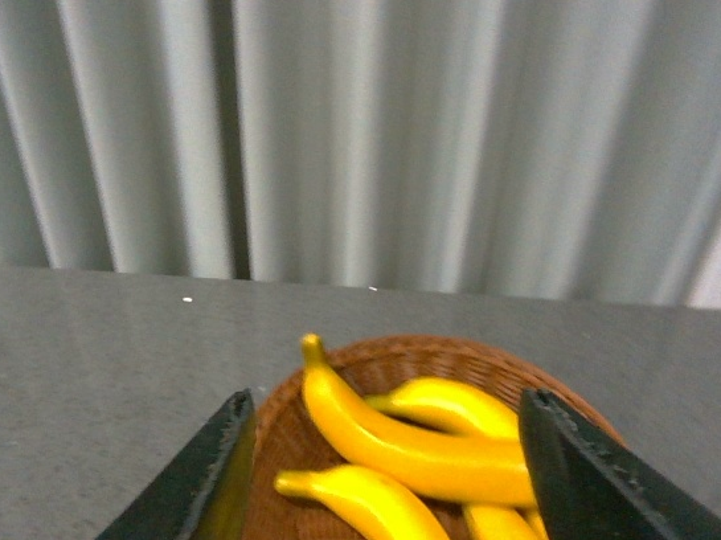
the yellow bananas at pixel (418,451) side relative to gripper (left/right):
right
wrist-cam vertical offset from the gripper axis to the yellow bananas at pixel (418,451):
19.8cm down
end effector approach distance the yellow bananas at pixel (418,451):
16.8cm
